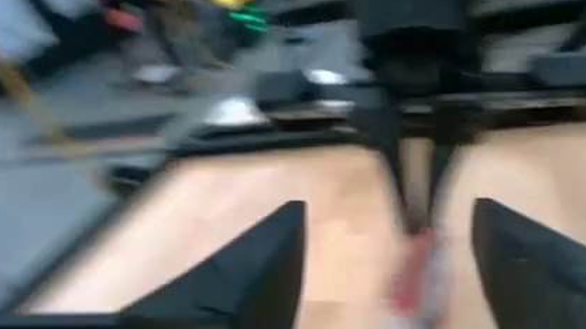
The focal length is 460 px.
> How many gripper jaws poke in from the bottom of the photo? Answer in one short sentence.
There are two gripper jaws.
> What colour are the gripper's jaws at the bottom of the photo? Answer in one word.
Black
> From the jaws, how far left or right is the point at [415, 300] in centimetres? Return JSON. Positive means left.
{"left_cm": -1.7}
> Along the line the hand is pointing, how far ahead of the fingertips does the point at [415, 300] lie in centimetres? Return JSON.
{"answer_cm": 5.9}
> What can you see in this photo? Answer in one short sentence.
A blurry view shows a pale tabletop with a dark edge, dark gripper jaws, a red and whitish object, and some dark equipment behind.
